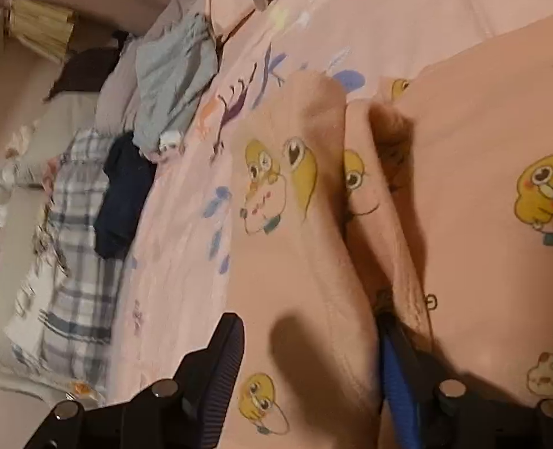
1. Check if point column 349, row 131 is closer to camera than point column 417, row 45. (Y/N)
Y
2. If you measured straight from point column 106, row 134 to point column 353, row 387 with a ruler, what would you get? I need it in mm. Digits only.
1060
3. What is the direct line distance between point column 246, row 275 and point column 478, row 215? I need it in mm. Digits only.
94
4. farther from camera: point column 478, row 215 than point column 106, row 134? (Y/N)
N
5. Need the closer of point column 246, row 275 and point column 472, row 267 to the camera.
point column 472, row 267
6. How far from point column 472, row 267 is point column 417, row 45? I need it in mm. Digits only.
123
